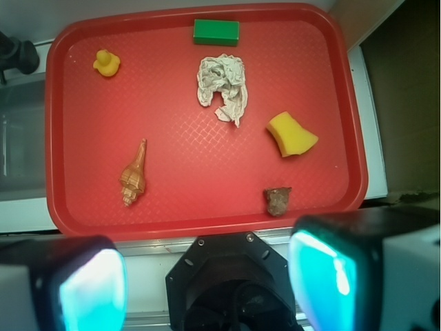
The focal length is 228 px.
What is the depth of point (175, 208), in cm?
30.2
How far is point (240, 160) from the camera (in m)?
0.31
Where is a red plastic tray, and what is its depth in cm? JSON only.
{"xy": [206, 225], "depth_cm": 28.7}
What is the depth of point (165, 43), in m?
0.32
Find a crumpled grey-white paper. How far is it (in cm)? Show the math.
Position in the image: (222, 86)
Edge pixels: (198, 90), (247, 90)
Span in the image = 247 - 198 = 49 px
Real span ≈ 6.6 cm
Distance = focal length × real span / span in the image = 228 × 6.6 / 49 = 30.7 cm
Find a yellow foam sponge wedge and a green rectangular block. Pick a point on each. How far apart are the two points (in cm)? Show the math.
Yellow foam sponge wedge: pixel (290, 135), depth ≈ 29.6 cm
Green rectangular block: pixel (216, 31), depth ≈ 31.0 cm
Difference across the image ≈ 17.7 cm
Depth difference = 31.0 - 29.6 = 1.4 cm
Total distance = √(difference across the image² + depth difference²) = √(17.7² + 1.4²) = 17.8 cm
